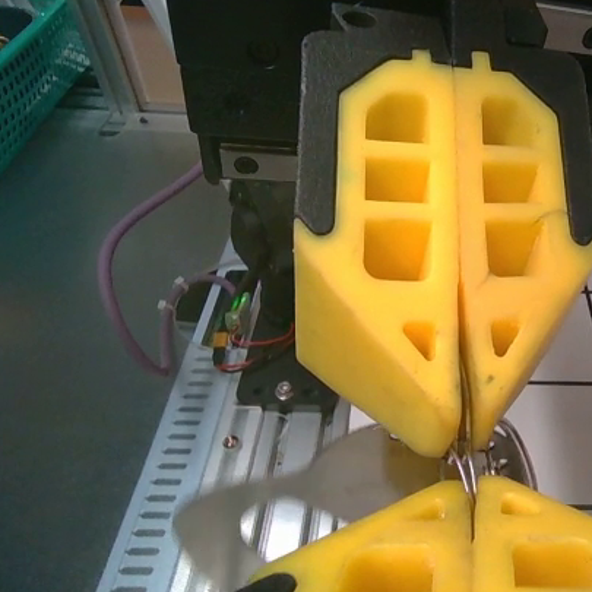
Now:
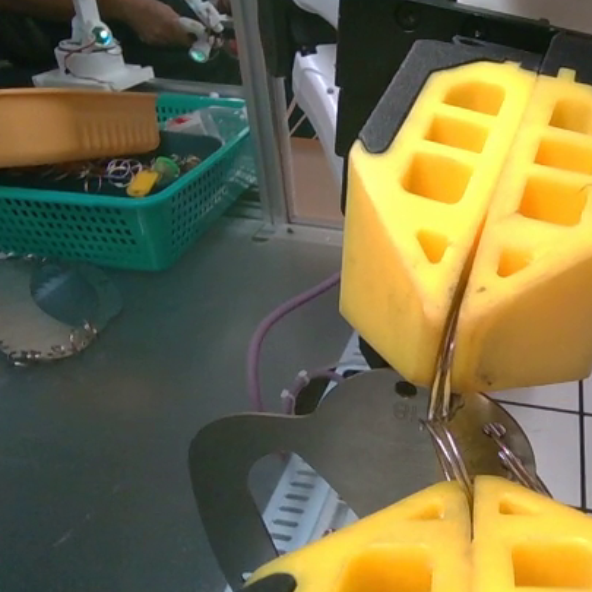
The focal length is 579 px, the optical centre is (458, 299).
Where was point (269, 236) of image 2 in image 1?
[119, 128]
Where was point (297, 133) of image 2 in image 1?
[126, 1]
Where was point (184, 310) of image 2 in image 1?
[30, 224]
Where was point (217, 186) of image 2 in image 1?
[39, 71]
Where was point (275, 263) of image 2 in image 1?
[131, 160]
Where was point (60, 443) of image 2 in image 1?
out of view
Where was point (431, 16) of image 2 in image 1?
moved
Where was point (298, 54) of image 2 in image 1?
out of view
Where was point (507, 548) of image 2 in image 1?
on the gripper
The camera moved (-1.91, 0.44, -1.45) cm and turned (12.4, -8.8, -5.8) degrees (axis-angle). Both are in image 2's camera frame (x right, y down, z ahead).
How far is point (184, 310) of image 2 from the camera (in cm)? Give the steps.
In image 1: (30, 224)
Lens distortion: too large to triangulate
Depth ≈ 59.6 cm
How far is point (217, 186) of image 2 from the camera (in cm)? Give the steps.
In image 1: (39, 71)
Lens distortion: too large to triangulate
Depth ≈ 71.4 cm
